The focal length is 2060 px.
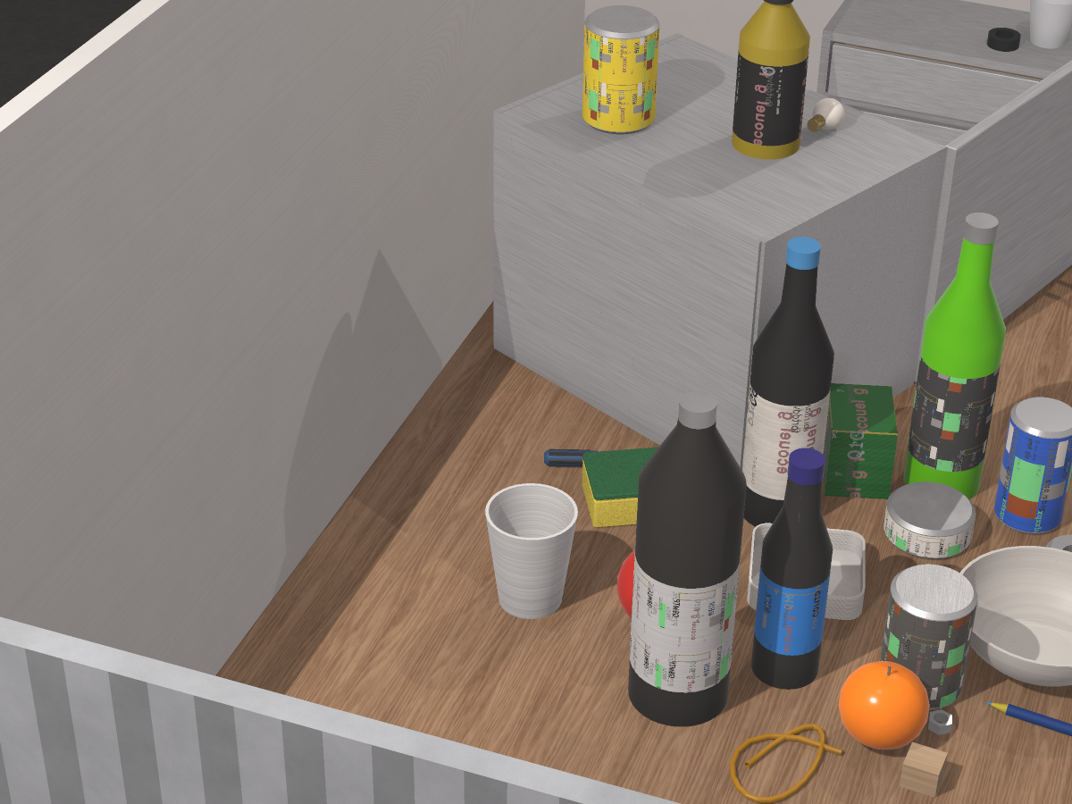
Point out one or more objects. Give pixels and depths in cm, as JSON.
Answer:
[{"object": "bottle", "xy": [958, 371], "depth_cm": 195.7}, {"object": "bulb", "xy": [826, 115], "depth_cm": 206.1}]

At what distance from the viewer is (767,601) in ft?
5.837

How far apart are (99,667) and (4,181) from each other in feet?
1.239

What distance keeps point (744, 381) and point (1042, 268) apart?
1.792ft

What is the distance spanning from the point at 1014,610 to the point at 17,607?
898 mm

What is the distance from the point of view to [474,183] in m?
2.368

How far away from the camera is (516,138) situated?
6.872 feet

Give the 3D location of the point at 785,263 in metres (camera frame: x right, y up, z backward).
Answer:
(0.234, 0.130, -1.935)

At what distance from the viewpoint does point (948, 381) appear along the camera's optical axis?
196.7 centimetres

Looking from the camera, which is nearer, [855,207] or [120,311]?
[120,311]

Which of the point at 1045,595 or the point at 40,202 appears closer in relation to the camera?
the point at 40,202

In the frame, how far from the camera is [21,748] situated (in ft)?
4.348

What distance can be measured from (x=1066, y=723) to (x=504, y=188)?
78.9cm

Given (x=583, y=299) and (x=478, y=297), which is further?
(x=478, y=297)

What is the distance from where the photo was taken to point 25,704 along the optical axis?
1.299m

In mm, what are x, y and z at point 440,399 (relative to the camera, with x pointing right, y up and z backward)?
(-101, 2, -2185)

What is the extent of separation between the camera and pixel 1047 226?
2319 mm

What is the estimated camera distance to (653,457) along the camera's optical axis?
5.496 ft
